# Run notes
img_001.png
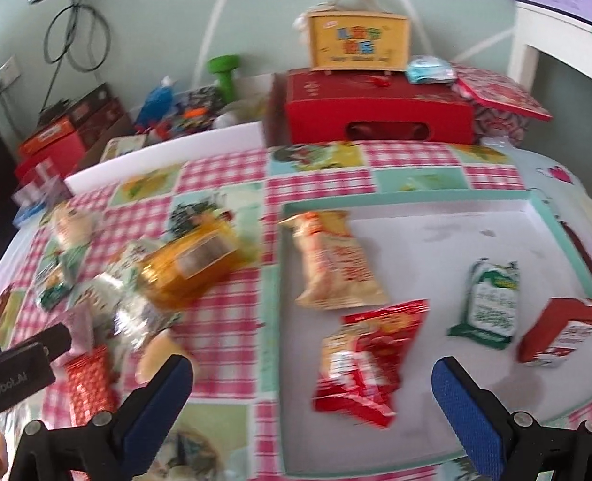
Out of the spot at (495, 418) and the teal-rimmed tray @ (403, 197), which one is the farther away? The teal-rimmed tray @ (403, 197).
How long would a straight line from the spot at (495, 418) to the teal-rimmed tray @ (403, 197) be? 23.9 cm.
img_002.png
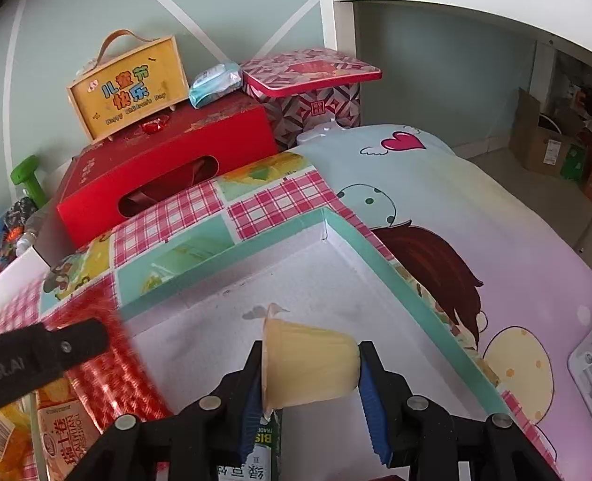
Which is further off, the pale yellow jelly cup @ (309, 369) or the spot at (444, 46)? The spot at (444, 46).
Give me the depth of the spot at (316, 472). 11.4 cm.
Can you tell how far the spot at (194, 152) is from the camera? 36.5 cm.
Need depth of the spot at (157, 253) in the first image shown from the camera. 23.6 cm.
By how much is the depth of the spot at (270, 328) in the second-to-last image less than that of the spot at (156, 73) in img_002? 16.9 cm.
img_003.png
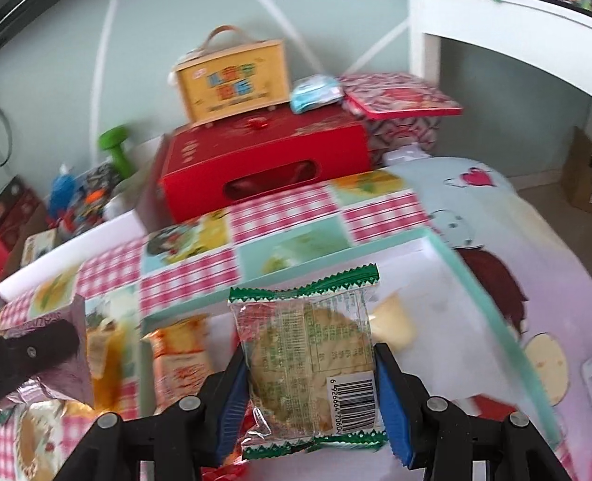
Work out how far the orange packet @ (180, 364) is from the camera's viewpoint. 19.9 cm.
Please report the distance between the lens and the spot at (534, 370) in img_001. 15.2 cm.
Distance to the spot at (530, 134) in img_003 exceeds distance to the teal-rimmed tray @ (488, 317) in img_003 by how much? 62.0 cm.
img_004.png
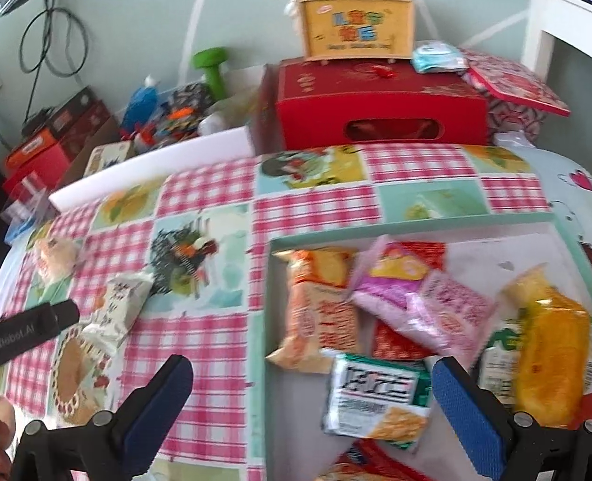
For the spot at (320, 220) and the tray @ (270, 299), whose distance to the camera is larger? The spot at (320, 220).
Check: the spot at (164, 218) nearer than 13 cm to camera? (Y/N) N.
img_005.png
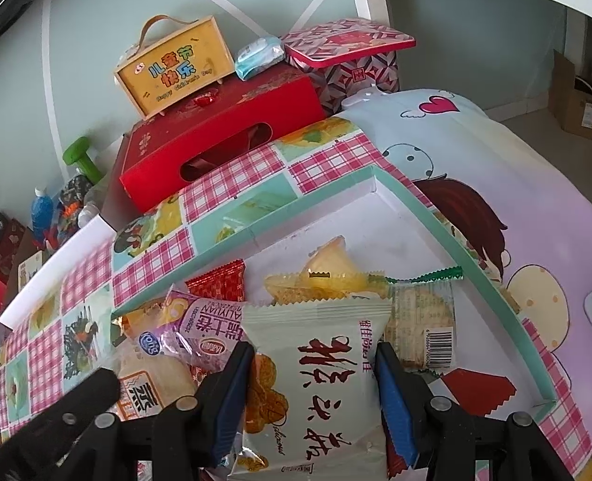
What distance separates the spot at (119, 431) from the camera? 5.8 cm.
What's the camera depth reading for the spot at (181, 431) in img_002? 5.9 cm.
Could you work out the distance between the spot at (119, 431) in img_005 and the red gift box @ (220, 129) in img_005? 41.7 cm.
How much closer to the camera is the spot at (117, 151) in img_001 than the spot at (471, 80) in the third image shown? 13.0 cm.
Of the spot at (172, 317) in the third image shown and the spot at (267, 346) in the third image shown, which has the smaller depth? The spot at (267, 346) in the third image shown.
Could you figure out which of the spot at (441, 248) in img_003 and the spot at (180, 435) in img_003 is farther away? The spot at (441, 248) in img_003.
